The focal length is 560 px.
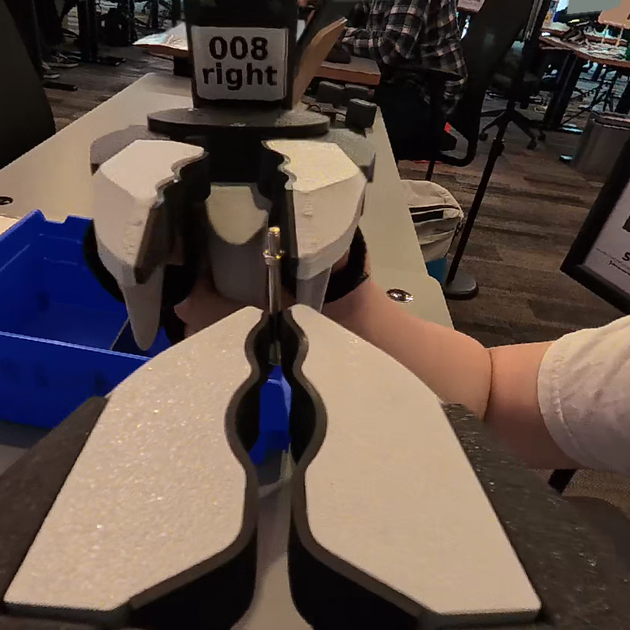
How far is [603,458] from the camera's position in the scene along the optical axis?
1.317 feet

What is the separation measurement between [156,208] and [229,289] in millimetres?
89

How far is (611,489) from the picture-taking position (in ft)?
5.15

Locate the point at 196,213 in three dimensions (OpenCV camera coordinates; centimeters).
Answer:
(-4.5, -3.8, 20.7)

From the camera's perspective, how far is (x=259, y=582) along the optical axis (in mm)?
367

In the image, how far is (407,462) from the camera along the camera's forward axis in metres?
0.08

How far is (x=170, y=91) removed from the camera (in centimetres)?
165.7

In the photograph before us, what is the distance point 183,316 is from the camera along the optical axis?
0.754ft

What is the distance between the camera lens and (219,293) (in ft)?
0.74

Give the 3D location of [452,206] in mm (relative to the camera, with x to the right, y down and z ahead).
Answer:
(437, -350, 1866)

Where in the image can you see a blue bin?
(21, 329)

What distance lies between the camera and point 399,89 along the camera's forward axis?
218.6cm

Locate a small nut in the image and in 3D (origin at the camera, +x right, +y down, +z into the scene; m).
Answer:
(273,255), at (-0.011, -0.014, 0.136)
